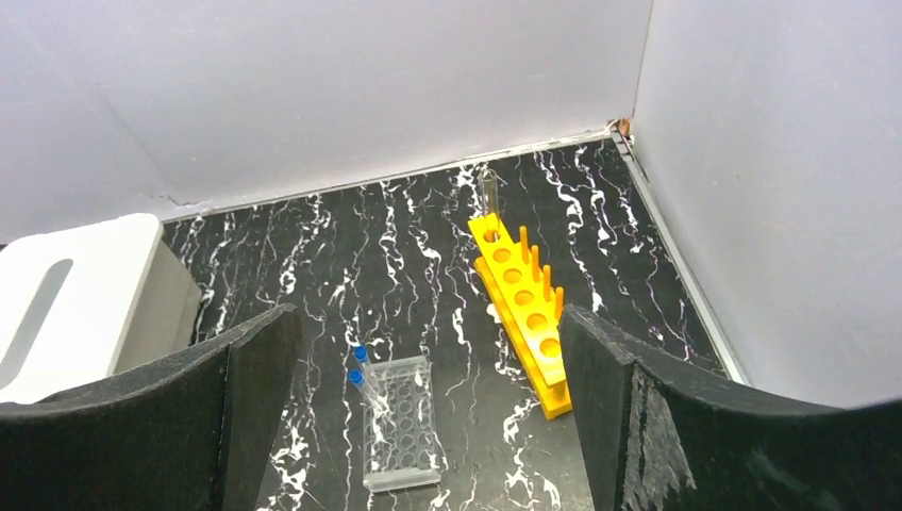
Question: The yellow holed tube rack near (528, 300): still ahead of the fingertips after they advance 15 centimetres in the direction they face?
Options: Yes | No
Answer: Yes

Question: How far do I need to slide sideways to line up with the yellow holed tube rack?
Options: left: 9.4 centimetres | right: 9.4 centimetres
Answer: right: 9.4 centimetres

